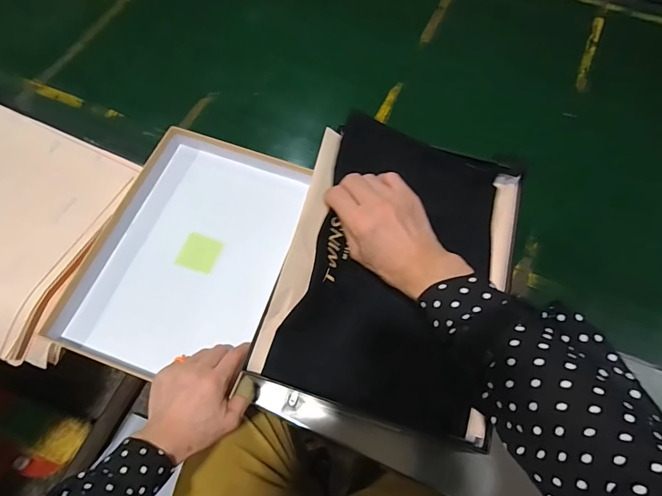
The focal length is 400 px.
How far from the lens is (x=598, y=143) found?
0.754 meters

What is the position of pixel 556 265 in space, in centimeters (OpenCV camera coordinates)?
(43.5, 3.4, 77.1)

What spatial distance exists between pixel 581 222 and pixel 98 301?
824 millimetres

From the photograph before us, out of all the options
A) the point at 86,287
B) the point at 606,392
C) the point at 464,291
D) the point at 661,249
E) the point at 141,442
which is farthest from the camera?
the point at 661,249

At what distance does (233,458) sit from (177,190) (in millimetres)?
385

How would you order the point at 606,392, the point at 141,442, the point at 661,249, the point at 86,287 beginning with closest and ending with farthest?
the point at 606,392, the point at 141,442, the point at 86,287, the point at 661,249

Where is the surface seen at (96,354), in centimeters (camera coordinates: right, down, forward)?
(-30.5, 13.9, 52.1)

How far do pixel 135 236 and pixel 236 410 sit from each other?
291 millimetres

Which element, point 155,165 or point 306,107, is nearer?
point 155,165

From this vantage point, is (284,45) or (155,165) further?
(284,45)

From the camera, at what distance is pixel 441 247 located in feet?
1.215

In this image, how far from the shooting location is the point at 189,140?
2.027 ft

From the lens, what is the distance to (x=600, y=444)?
238mm

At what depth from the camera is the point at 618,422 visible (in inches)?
9.49

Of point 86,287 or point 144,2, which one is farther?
point 144,2

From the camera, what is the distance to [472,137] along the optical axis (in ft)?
2.804

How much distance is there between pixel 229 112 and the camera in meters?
0.700

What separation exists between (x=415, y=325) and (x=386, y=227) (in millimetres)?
140

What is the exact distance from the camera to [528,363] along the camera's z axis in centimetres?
28.3

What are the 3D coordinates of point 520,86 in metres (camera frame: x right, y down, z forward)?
(0.387, -0.330, 0.818)

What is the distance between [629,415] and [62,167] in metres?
0.707

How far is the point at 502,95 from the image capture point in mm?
820

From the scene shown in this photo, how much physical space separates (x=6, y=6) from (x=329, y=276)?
3.561 feet
